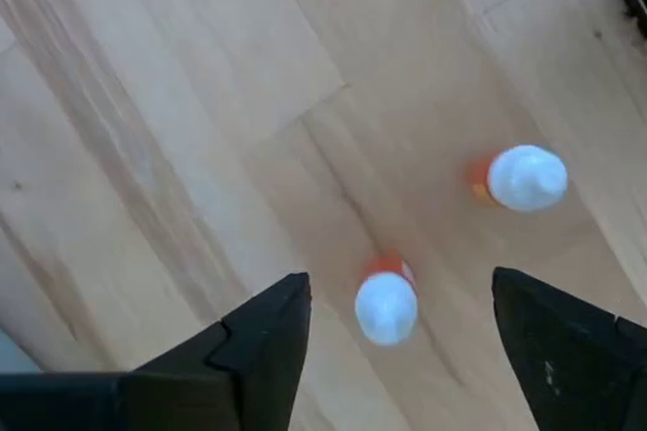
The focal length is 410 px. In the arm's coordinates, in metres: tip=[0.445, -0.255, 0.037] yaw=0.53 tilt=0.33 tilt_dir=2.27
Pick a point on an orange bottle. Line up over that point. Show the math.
Orange bottle: pixel (386, 304)
Where the gripper would land: (398, 278)
Gap right in the picture ≈ -0.004 m
Gap up in the picture ≈ -0.006 m
Picture right, in the arm's axes = (cos(yaw), sin(yaw)) = (cos(0.53), sin(0.53)) = (0.863, 0.506)
Picture up, in the arm's axes = (-sin(yaw), cos(yaw)) = (-0.506, 0.863)
Move = gap right * picture right + gap up * picture up = -0.004 * (0.863, 0.506) + (-0.006) * (-0.506, 0.863) = (0.000, -0.007) m
Target = tip + move = (0.445, -0.255) + (0.000, -0.007) = (0.445, -0.262) m
Length of the move = sqrt(0.000^2 + (-0.007)^2) = 0.007 m
Lined up before the move (within 0.02 m)? 0.007 < 0.02, so yes
